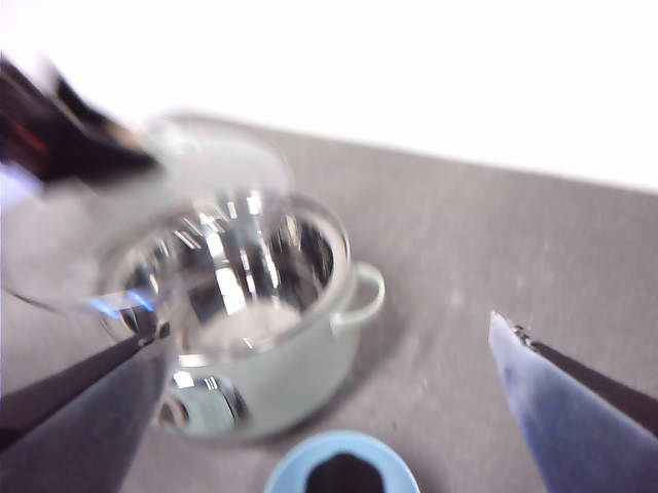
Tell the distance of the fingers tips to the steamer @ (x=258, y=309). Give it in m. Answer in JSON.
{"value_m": 0.430}
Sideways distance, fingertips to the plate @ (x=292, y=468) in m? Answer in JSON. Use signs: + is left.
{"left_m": 0.035}
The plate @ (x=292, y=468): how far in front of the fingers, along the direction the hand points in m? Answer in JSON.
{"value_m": 0.167}
